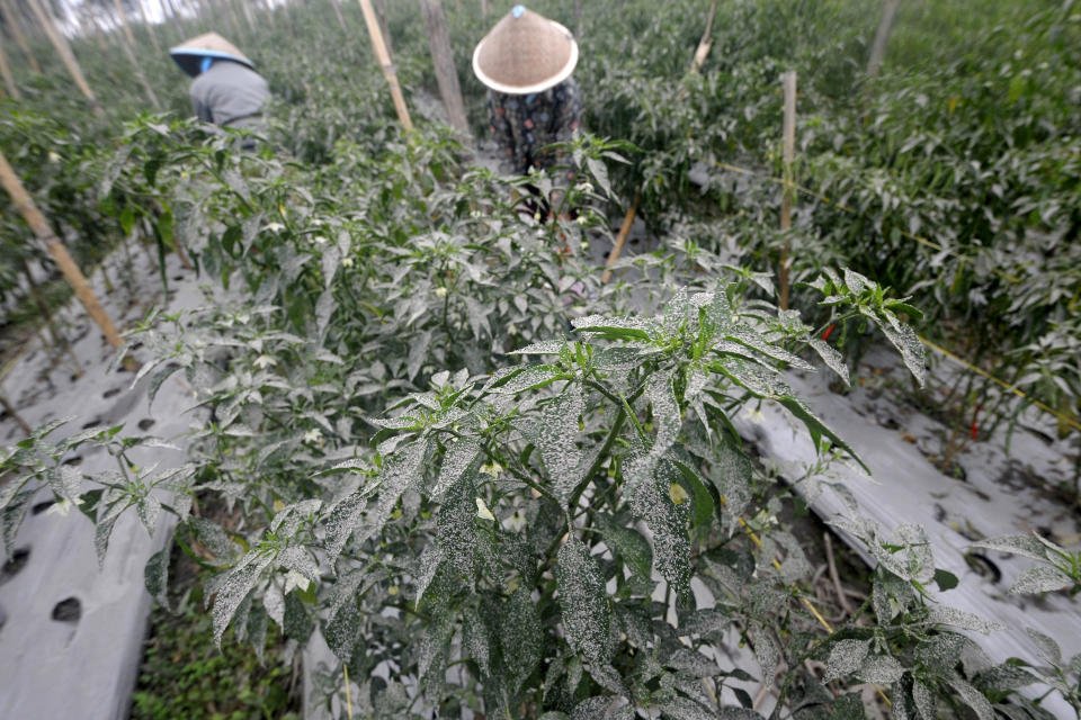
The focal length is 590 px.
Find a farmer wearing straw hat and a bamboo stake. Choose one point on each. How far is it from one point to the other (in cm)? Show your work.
Farmer wearing straw hat: pixel (529, 88), depth: about 237.9 cm
Bamboo stake: pixel (789, 189), depth: about 224.4 cm
Offset in the image plane: about 107.9 cm
Depth offset = 237.9 - 224.4 = 13.5 cm
Distance = sqrt(offset in the image plane^2 + depth offset^2) = sqrt(107.9^2 + 13.5^2) = 108.7 cm
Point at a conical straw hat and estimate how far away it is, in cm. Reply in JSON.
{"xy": [206, 50], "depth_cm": 323.2}
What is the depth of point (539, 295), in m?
1.461
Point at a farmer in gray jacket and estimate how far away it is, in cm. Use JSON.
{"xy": [222, 82], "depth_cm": 310.3}
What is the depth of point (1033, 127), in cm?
184.5
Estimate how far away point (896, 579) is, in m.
1.004
